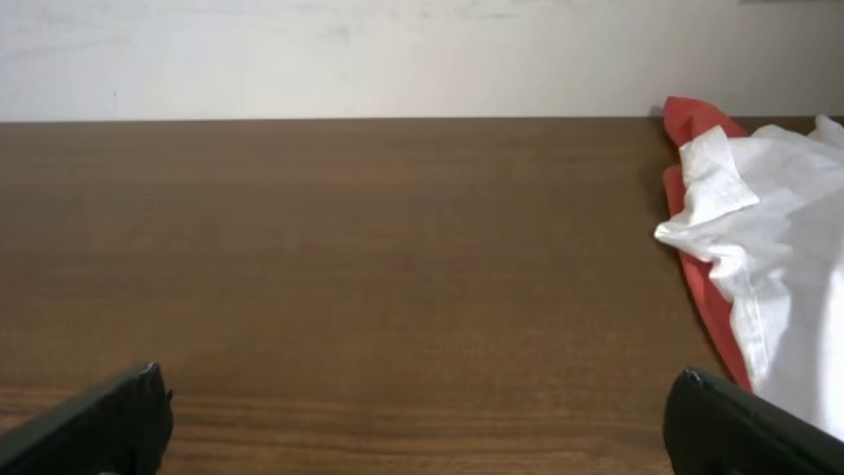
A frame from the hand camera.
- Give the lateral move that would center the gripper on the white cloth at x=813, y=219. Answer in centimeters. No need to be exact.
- Approximately 26 centimeters right.
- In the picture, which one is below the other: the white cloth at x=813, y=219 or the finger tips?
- In the picture, the finger tips are below the white cloth at x=813, y=219.
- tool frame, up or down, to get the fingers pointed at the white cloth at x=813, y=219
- It's down.
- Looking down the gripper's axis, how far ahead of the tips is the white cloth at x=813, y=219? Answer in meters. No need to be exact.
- Around 0.24 meters forward.
